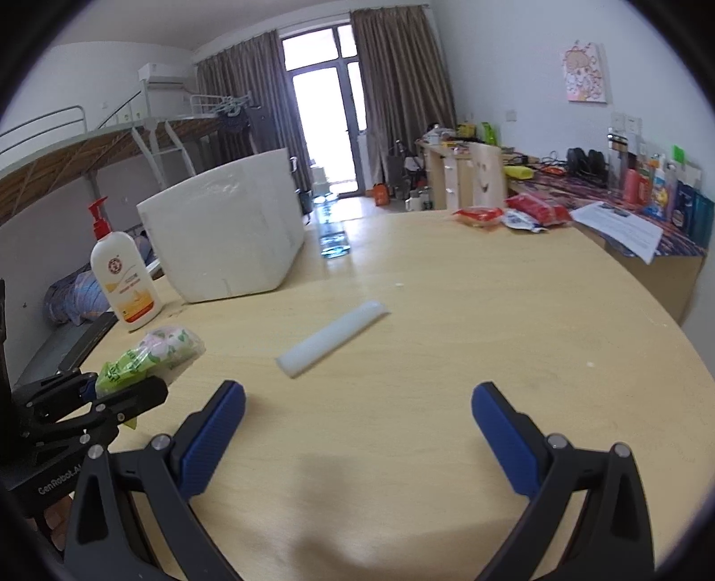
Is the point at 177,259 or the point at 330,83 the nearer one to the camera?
the point at 177,259

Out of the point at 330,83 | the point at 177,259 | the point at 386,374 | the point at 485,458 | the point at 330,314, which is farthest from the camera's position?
the point at 330,83

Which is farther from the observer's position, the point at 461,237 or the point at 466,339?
the point at 461,237

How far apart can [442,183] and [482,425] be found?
2.517m

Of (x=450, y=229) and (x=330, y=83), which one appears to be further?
(x=330, y=83)

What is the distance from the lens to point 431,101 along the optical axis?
262.4 centimetres

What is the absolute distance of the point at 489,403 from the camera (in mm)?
94

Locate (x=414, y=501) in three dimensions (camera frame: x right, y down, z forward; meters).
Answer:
(0.031, 0.107, 0.119)

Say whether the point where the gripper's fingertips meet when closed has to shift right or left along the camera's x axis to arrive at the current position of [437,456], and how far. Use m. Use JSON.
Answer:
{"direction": "right", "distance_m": 0.046}

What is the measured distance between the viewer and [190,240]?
28.2 cm

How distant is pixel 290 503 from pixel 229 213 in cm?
27.6

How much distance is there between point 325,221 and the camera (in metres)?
0.354

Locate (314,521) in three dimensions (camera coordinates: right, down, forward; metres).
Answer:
(-0.024, 0.121, 0.116)

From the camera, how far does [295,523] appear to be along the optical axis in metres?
0.115

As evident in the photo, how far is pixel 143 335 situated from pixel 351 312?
12.00 inches

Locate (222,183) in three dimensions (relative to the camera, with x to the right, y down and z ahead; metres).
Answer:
(-0.144, -0.129, 0.245)

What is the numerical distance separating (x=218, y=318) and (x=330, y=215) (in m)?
0.195

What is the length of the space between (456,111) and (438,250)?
3384mm

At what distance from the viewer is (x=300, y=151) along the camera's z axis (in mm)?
3198

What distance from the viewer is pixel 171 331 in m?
0.137

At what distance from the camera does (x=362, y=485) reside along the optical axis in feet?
0.436

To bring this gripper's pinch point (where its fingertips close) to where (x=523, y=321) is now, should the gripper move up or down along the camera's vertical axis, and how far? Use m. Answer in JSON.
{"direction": "up", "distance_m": 0.021}

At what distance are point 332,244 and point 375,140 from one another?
332.5 centimetres

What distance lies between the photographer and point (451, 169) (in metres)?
1.500

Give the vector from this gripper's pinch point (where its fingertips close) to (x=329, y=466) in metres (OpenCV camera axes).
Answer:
(-0.018, 0.062, 0.016)

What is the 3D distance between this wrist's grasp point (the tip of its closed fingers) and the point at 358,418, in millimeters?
58

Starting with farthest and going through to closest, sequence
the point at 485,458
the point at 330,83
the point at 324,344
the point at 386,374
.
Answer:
the point at 330,83 → the point at 324,344 → the point at 386,374 → the point at 485,458
